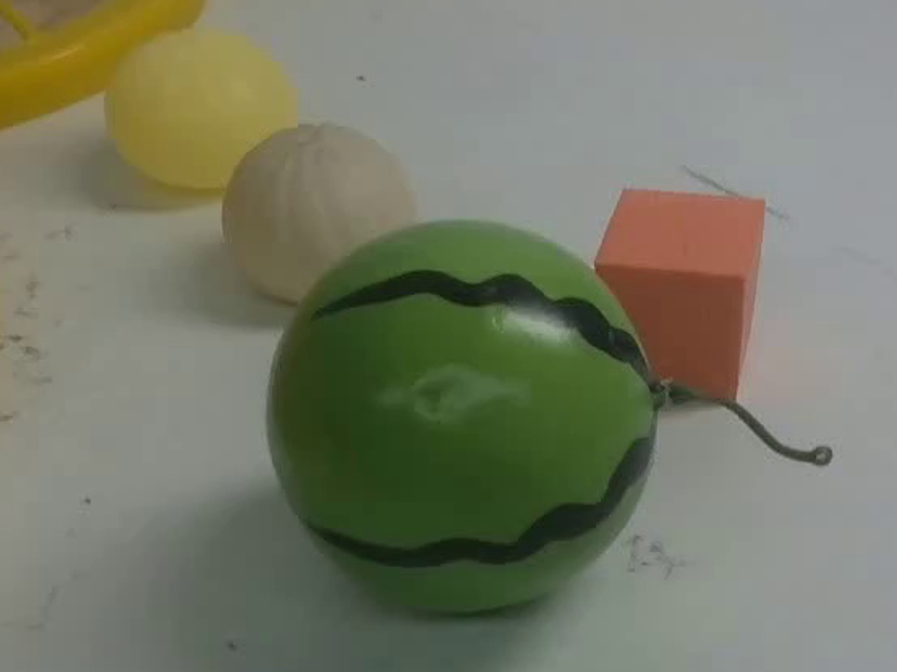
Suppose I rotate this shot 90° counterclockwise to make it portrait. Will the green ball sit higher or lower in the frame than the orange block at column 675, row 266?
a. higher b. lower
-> b
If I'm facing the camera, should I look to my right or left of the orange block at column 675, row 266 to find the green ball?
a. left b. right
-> b
